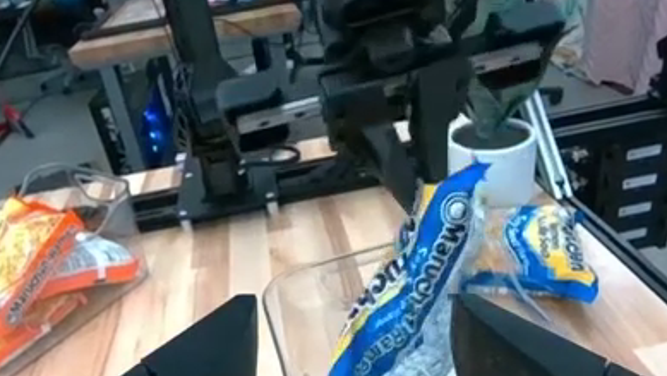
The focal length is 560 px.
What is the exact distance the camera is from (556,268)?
0.478 meters

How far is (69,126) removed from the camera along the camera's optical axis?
3.629m

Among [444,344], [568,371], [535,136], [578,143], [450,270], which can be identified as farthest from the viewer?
[578,143]

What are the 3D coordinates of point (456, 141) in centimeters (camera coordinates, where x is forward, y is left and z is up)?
(63.4, -13.7, 5.1)

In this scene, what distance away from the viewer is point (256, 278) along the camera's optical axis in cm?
57.4

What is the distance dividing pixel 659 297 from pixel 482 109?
24.4 centimetres

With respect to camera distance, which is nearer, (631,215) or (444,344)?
(444,344)

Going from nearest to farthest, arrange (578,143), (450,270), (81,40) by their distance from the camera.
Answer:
(450,270)
(578,143)
(81,40)

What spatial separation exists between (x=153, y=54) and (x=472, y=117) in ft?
4.874

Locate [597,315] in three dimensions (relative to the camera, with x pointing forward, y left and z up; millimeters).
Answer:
(473, -222, -107)

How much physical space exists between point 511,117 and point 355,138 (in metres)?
0.416

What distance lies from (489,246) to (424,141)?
23.0cm

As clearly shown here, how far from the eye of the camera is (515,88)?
0.343 m

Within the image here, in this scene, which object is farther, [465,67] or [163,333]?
[163,333]

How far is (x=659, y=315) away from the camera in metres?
0.463

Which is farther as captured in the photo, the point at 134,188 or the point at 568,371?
the point at 134,188

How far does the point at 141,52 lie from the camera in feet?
6.025

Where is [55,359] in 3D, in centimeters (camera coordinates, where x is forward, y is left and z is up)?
(49.8, 26.2, -16.2)

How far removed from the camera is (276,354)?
1.552 feet

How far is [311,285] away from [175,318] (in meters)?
0.138

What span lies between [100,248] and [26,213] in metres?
0.078

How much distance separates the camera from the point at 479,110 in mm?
602

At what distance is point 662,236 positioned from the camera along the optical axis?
0.813 m
